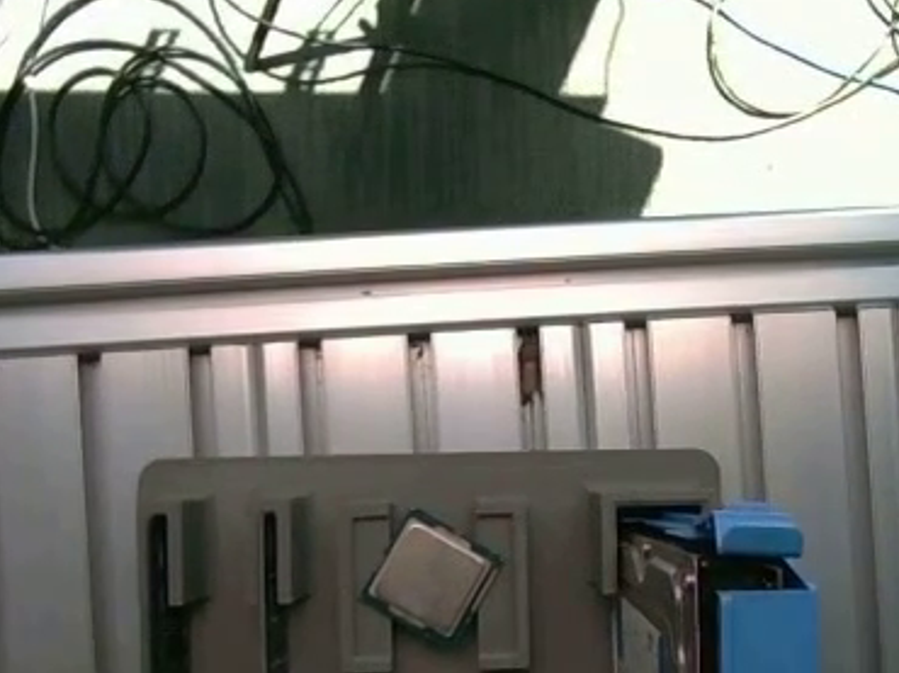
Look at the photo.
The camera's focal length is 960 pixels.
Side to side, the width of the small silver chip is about 3.5 cm.
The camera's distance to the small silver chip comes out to 33.1 cm.
